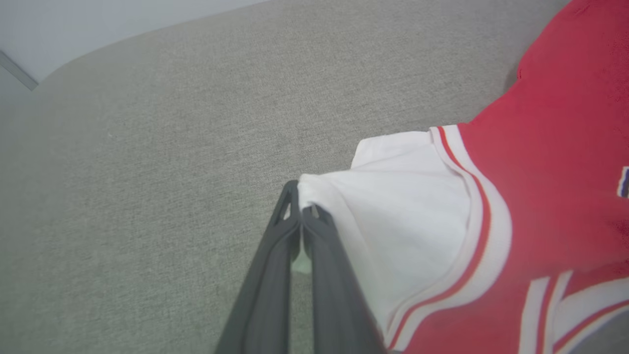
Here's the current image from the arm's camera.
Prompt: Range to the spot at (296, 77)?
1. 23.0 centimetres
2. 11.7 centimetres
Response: 1

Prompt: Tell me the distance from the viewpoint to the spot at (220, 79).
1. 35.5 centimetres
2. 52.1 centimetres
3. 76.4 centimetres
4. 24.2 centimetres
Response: 4

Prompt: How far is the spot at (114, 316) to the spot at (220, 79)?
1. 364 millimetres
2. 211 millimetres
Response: 2

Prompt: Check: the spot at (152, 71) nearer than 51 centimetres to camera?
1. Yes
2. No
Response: 1

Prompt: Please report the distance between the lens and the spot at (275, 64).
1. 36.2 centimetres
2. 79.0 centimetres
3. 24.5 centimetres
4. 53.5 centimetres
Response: 3

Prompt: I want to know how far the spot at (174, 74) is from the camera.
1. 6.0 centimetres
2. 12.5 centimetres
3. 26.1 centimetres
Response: 3

